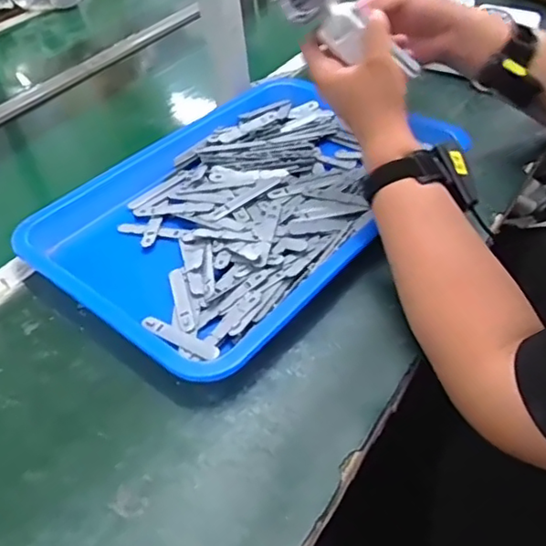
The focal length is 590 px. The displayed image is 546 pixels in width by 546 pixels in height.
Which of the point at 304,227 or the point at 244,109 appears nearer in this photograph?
the point at 304,227

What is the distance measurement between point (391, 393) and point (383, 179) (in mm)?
197

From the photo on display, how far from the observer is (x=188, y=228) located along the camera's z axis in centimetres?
66.5

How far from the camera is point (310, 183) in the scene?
0.692m

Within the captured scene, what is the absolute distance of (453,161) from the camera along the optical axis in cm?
57.2

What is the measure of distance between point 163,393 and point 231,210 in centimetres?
23.6

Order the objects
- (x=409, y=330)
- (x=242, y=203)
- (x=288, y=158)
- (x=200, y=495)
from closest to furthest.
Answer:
(x=200, y=495) → (x=409, y=330) → (x=242, y=203) → (x=288, y=158)

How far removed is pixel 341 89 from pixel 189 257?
23.3cm

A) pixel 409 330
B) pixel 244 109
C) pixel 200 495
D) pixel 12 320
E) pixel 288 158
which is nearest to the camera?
pixel 200 495

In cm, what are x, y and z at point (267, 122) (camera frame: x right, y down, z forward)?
(-0.7, -20.6, 80.4)

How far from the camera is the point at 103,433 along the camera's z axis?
494 millimetres

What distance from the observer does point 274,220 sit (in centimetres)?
62.8

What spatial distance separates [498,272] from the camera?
51.8 centimetres

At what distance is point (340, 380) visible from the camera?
20.23 inches

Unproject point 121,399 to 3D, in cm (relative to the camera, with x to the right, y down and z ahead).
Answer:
(-13.3, 11.2, 51.6)

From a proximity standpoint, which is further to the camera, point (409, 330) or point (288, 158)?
point (288, 158)

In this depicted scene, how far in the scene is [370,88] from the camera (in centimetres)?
55.2

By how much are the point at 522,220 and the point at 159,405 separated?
84.2cm

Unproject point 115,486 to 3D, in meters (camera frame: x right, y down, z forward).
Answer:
(-0.124, 0.168, 0.460)

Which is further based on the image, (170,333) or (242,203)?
(242,203)

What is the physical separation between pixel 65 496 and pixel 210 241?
289 mm

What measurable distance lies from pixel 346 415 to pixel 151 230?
31.7cm

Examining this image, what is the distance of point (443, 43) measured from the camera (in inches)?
26.74
